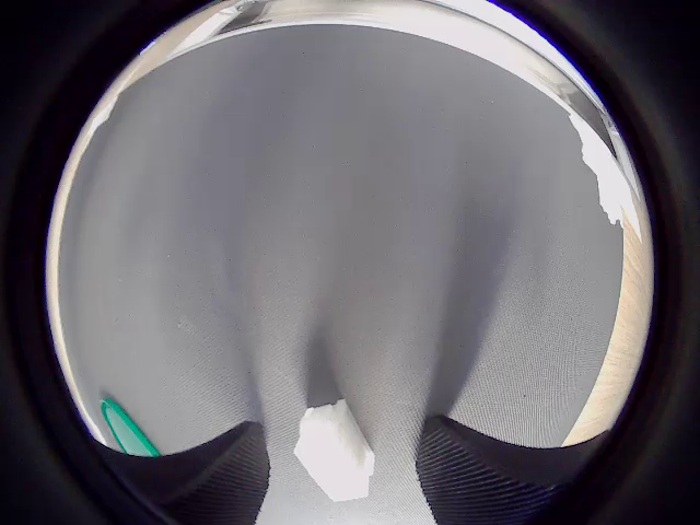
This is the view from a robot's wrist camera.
Relative to the camera, the point at (212, 116) sits at a depth of 8cm.
Relative to the camera, the point at (278, 188) sits at a depth of 8cm.
Along the camera's viewing axis, the point at (133, 190) is 8cm out.
